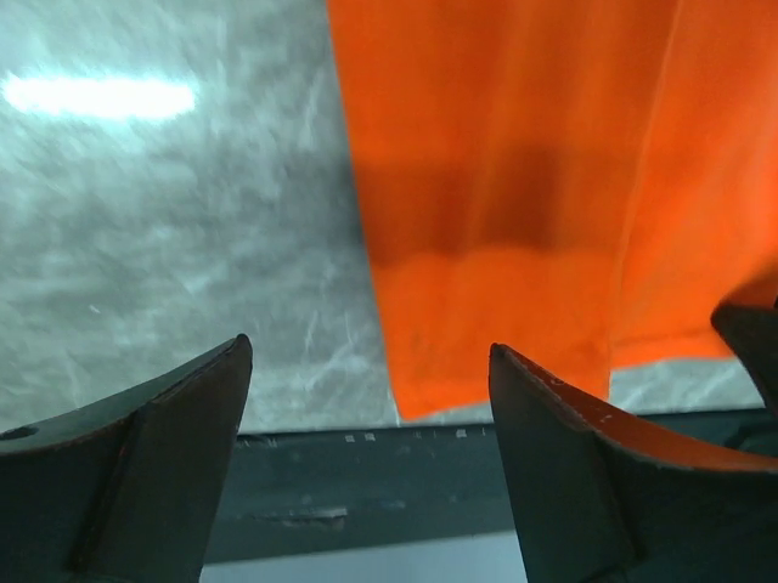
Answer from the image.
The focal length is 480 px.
To line up with the orange cloth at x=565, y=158, the gripper must shift right.
